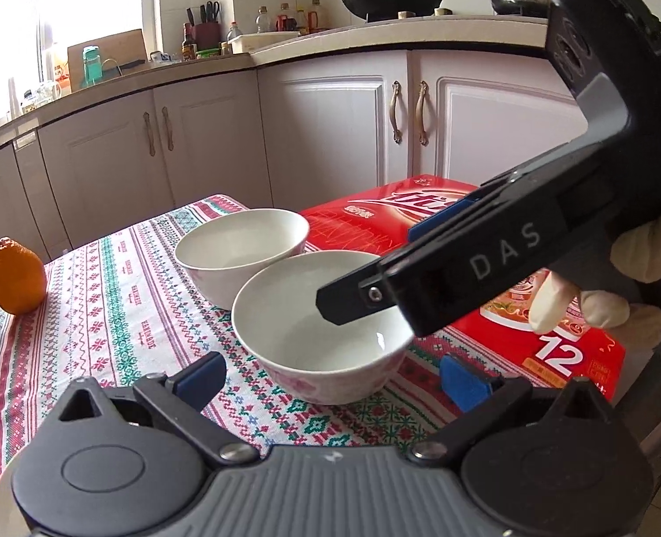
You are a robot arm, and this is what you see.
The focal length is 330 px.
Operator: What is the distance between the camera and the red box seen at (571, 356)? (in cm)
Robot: Close to 20.7 centimetres.
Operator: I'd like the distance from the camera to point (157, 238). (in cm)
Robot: 39.6 centimetres.
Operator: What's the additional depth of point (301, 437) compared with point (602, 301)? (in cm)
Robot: It's 6.1 centimetres deeper.
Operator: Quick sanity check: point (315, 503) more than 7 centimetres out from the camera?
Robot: no
